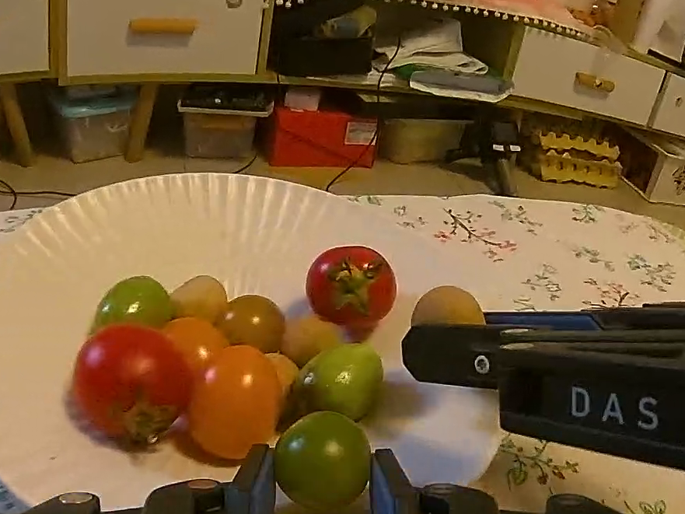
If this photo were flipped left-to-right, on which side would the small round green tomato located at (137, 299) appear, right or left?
right

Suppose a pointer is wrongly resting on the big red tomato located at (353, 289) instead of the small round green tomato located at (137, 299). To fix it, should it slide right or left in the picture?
left

